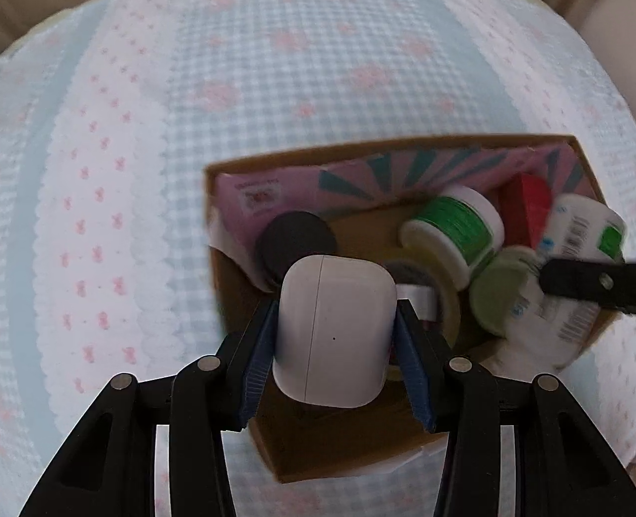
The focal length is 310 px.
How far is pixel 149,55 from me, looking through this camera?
Approximately 28.9 cm
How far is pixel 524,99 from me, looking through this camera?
Approximately 32.3 cm
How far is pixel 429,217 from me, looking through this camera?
Approximately 22.1 cm
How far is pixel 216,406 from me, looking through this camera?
Approximately 6.9 cm
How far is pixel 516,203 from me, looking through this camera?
Approximately 25.7 cm
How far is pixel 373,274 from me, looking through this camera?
Approximately 11.8 cm
